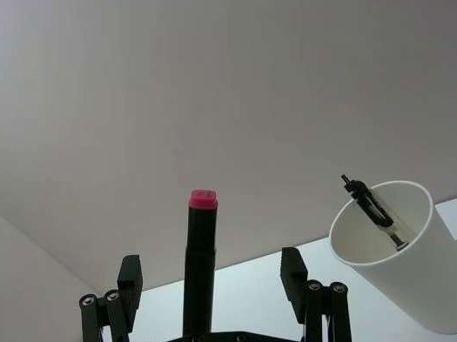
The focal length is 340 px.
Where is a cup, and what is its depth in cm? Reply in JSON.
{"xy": [401, 256], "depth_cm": 23.9}
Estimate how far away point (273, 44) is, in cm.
34.2
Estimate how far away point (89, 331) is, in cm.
12.8
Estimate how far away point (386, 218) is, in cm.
29.7
